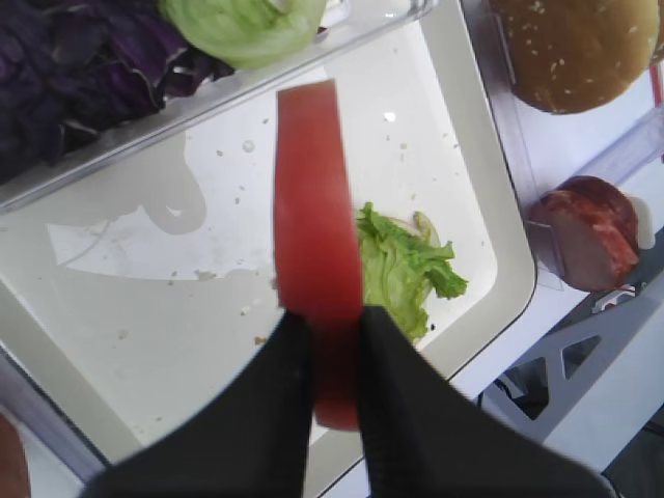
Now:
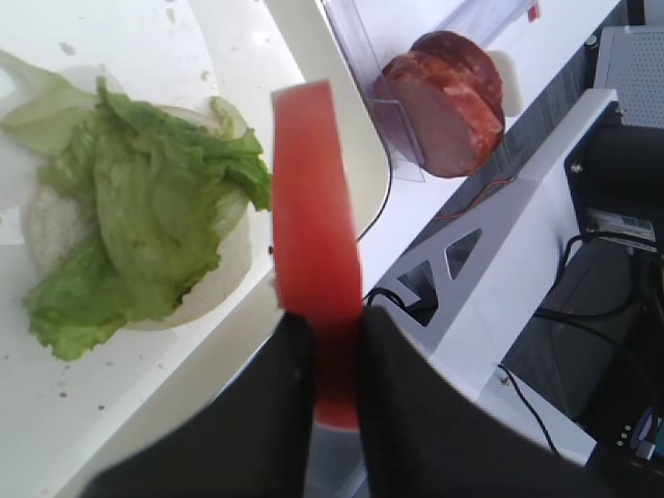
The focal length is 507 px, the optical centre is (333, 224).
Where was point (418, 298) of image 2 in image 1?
[527, 391]
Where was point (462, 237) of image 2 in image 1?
[580, 340]
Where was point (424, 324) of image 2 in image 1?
[532, 417]
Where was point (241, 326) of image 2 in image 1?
hidden
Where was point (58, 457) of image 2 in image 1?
hidden
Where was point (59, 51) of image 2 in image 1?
hidden
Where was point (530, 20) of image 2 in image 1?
[662, 162]
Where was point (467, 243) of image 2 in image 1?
[585, 347]
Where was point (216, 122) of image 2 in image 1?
[417, 230]
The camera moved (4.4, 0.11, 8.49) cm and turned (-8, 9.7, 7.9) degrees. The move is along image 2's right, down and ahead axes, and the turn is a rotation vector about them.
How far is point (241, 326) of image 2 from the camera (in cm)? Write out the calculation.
In image 1: hidden, so can't triangulate
Depth ≈ 24.5 cm
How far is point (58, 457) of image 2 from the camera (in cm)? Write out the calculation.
In image 1: hidden, so can't triangulate
Depth ≈ 20.9 cm
